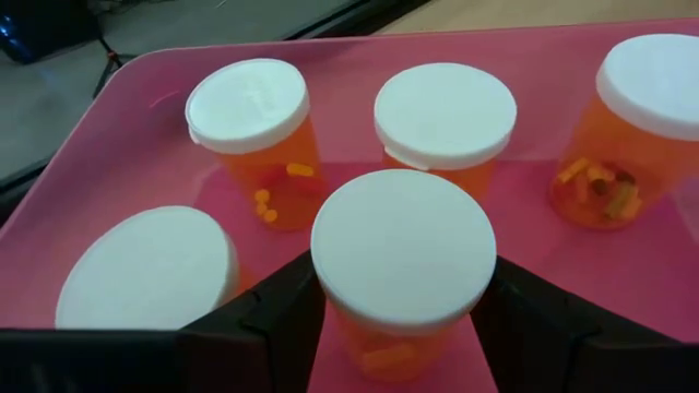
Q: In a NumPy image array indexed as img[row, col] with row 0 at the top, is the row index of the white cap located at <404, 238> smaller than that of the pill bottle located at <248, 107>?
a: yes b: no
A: b: no
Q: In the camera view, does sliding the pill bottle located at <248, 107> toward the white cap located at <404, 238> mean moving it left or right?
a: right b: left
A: a: right
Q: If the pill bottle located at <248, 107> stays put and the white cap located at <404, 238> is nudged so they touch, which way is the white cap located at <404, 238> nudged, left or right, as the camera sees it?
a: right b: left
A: b: left
